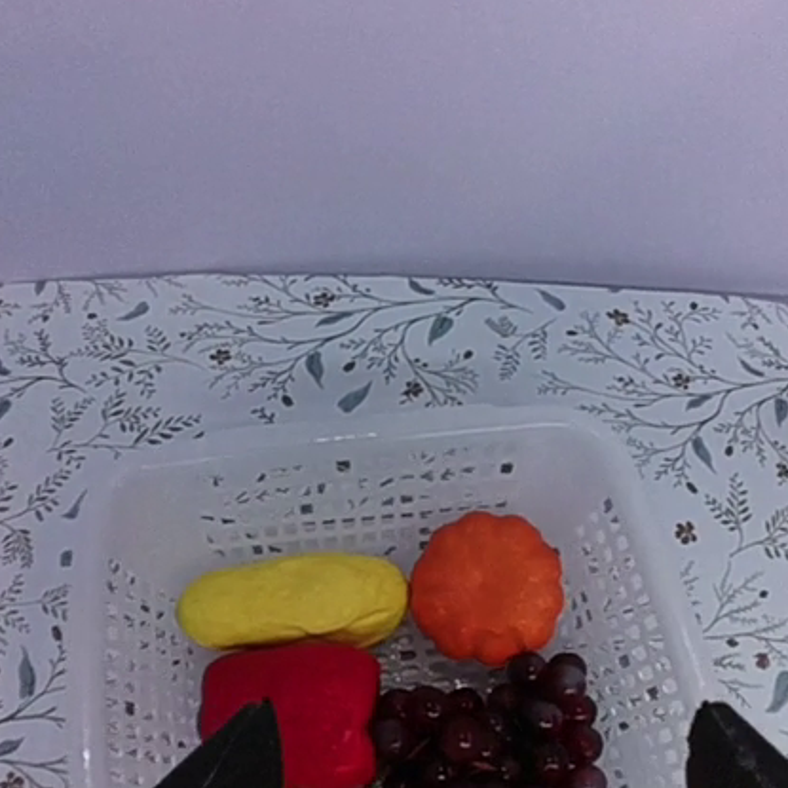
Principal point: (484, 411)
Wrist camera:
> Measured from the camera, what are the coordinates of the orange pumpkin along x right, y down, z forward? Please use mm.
1, 90, 302
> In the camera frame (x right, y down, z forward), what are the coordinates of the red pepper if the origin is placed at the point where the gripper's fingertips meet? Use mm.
-72, 67, 165
